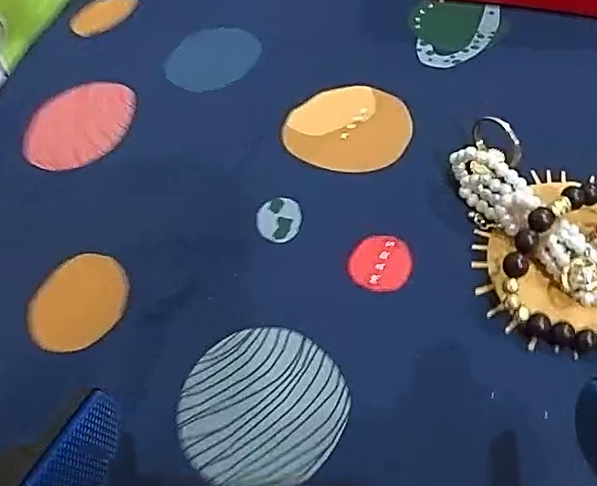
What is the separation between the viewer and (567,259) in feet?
0.525

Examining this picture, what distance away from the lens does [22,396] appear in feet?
0.505

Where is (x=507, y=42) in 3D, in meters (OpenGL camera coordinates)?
(0.091, 0.088, -0.224)

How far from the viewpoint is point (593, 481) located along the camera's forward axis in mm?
131

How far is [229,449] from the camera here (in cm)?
14.5

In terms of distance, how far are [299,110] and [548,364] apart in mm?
126

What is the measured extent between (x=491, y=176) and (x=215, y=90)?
11.2 cm

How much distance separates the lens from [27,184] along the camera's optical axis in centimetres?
19.8

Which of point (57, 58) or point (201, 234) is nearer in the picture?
point (201, 234)

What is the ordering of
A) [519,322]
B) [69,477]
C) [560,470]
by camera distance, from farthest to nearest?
1. [519,322]
2. [560,470]
3. [69,477]

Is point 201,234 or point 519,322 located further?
point 201,234

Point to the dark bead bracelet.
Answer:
(585, 339)

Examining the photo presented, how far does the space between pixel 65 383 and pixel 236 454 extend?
0.057m

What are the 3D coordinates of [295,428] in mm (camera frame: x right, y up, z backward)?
(-1, -50, -147)

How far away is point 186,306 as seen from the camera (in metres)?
0.168

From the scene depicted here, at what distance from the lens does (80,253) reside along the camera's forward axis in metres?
0.180

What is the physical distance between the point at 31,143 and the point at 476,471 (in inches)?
7.91

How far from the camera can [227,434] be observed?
0.147 m

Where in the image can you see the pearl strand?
(525, 212)
